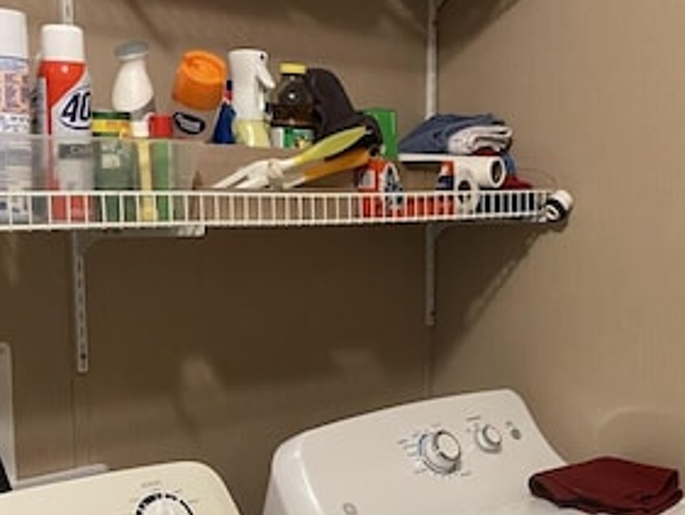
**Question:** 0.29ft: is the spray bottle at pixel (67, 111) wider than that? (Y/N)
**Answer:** N

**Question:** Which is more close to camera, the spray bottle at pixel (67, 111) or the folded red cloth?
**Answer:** spray bottle

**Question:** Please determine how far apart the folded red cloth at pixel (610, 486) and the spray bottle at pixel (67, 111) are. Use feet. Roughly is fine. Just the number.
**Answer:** 3

